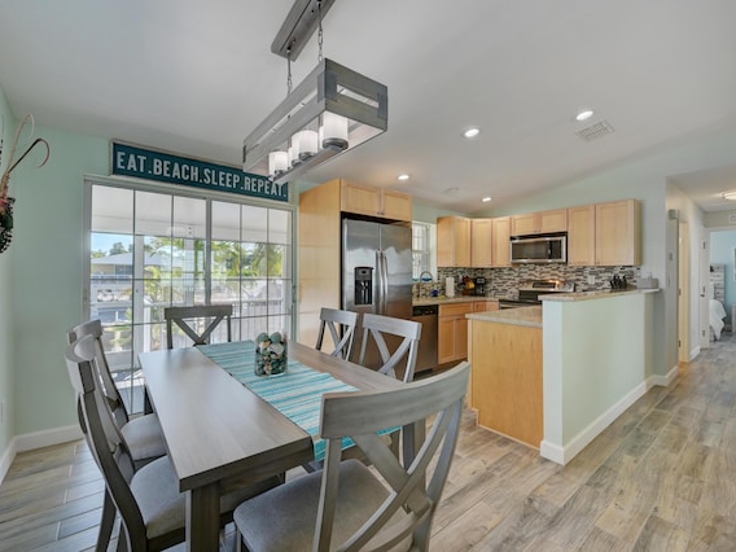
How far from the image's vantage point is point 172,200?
9.96 feet

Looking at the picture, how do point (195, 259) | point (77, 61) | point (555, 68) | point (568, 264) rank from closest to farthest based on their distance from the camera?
point (77, 61) < point (555, 68) < point (195, 259) < point (568, 264)

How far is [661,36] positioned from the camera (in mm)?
2219

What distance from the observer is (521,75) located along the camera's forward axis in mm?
2456

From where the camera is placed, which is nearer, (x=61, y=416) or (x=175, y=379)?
(x=175, y=379)

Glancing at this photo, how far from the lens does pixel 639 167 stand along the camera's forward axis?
4.18 m

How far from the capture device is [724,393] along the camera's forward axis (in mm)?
3608

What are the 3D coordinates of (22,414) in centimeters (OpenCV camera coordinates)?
(-245, 98, 240)

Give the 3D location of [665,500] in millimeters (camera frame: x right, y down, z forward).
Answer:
(1672, 1264, 1919)

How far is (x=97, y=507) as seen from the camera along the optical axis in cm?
186

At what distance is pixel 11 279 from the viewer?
2310 mm

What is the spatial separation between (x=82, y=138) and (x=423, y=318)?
3653mm

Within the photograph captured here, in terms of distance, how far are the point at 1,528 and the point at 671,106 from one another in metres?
5.46

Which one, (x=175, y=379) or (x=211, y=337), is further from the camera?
(x=211, y=337)

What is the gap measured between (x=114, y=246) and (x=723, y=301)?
35.2 feet

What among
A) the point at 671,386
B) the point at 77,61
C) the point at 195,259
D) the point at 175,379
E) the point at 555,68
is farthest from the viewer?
the point at 671,386

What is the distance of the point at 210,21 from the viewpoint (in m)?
1.72

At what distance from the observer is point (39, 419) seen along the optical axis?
8.07 ft

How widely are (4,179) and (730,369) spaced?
7.39 m

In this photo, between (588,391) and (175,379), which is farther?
(588,391)

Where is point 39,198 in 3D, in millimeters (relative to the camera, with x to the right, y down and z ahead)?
(-2377, -558, 2447)

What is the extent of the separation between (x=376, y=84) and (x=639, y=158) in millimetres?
4259

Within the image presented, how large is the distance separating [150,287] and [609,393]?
160 inches
